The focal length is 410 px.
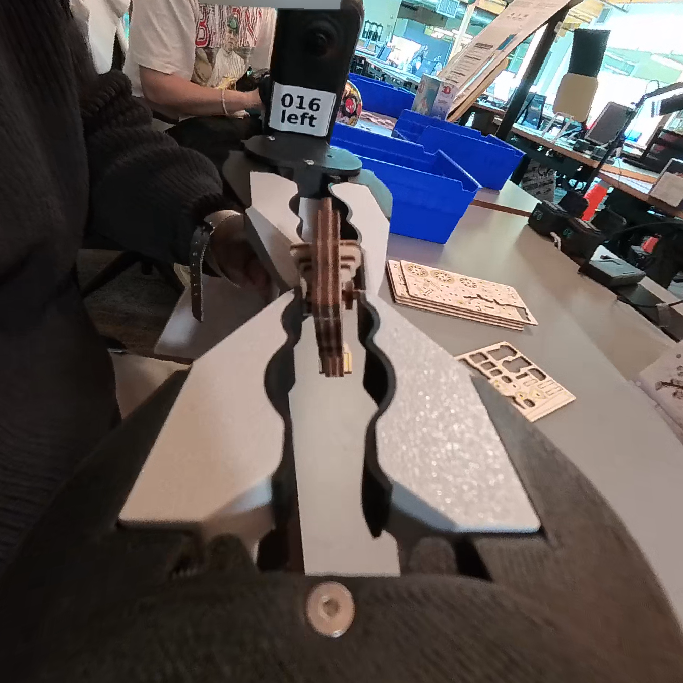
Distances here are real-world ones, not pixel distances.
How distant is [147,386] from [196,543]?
0.365m

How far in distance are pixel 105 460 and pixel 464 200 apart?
62.7 cm

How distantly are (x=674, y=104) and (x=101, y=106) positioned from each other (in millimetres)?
2539

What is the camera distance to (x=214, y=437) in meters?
0.077

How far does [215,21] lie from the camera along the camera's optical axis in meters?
0.938

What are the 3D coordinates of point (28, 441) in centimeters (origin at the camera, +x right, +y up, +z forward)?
(-16.5, -5.2, 21.1)

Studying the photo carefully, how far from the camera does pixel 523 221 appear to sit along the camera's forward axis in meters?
0.920

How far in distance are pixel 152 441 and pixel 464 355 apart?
1.242 ft

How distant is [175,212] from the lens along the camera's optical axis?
32.9 centimetres

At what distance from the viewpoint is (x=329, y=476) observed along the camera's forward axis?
0.883ft

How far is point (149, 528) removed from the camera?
63mm

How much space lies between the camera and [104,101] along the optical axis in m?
0.328

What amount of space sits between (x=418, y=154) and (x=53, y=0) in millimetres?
655

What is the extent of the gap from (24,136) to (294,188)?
12.9 cm

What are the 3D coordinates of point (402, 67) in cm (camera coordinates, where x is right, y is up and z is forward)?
(71.5, 326.3, 473.1)

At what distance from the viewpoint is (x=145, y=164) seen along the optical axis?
33.3cm

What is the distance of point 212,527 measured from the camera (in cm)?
6.4

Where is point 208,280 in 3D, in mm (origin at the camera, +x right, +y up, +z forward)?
(-140, 64, 418)
